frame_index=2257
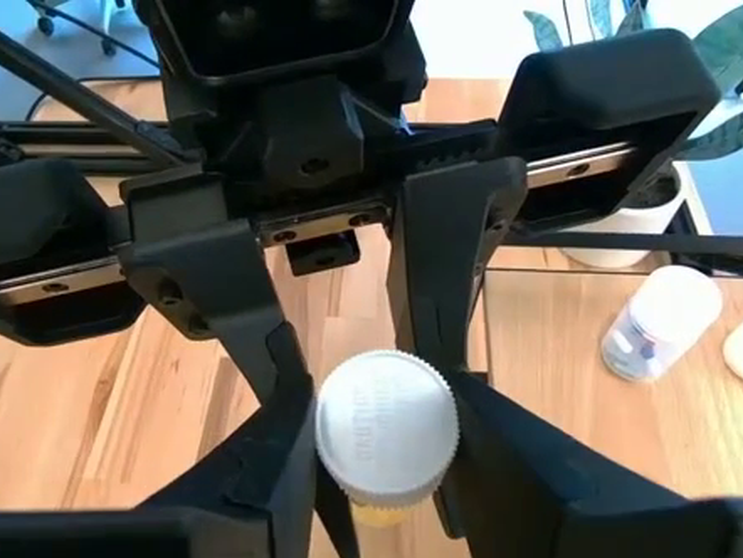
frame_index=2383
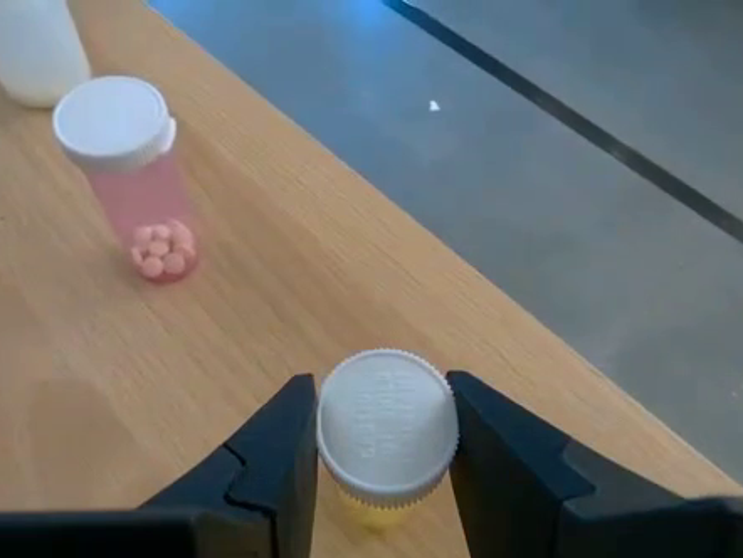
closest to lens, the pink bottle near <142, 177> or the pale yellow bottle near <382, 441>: the pale yellow bottle
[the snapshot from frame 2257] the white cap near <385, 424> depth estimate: 9.4 centimetres
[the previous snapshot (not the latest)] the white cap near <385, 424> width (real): 2.5 centimetres
